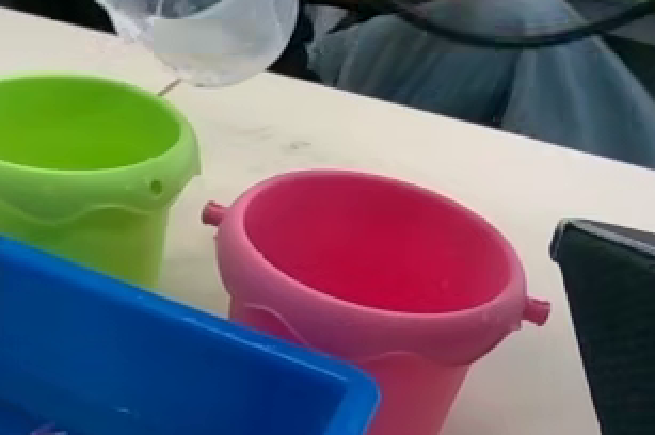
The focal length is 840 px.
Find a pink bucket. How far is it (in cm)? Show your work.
Position in the image: (365, 269)
Endpoints: (302, 174), (452, 405)
Size in the image = √((452 − 302)² + (405 − 174)²) = 275 px
Physical size ≈ 11.0 cm
Depth = focal length × physical size / size in the image = 840 × 11.0 / 275 = 33.6 cm
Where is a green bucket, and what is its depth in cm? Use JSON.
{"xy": [67, 131], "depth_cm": 41.7}
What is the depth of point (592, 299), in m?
0.091
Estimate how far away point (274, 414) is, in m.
0.277
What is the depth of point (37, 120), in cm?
40.7
